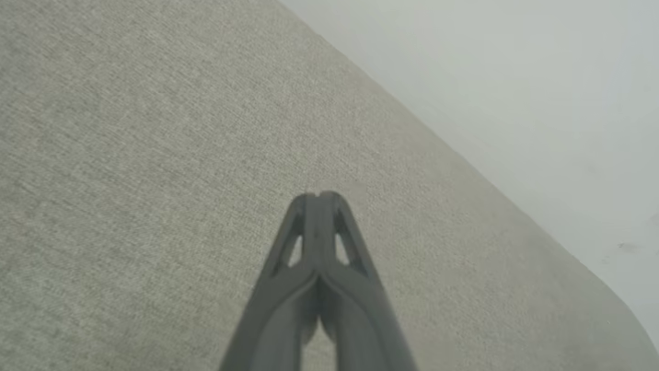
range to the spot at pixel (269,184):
24.7 cm.
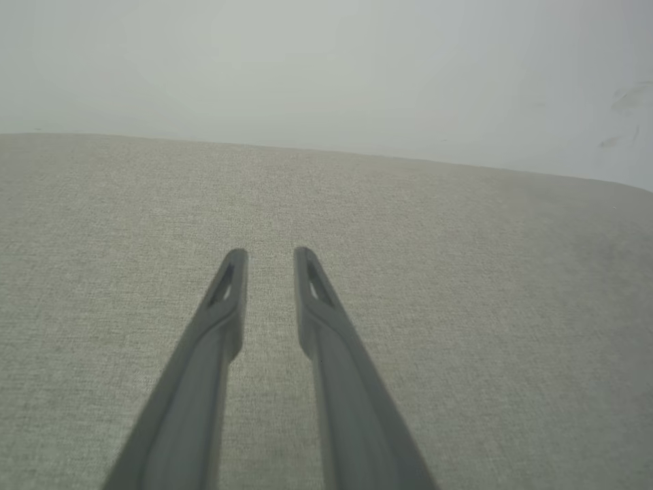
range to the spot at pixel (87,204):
26.1 cm.
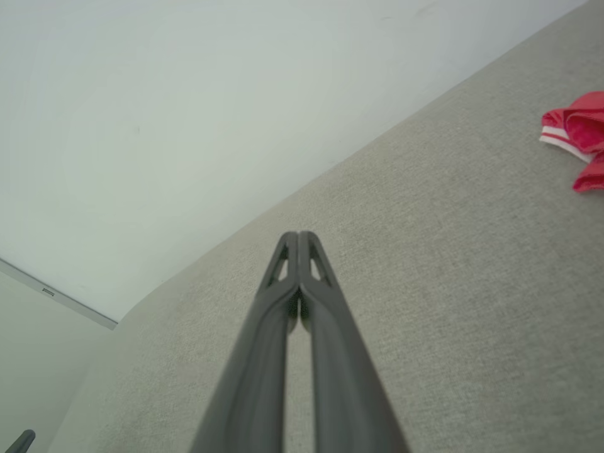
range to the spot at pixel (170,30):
52.1 cm.
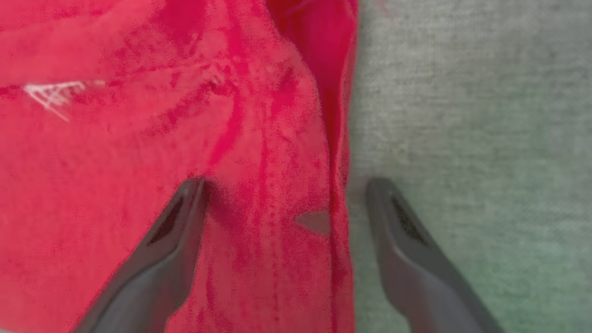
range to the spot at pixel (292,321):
10.7 cm.
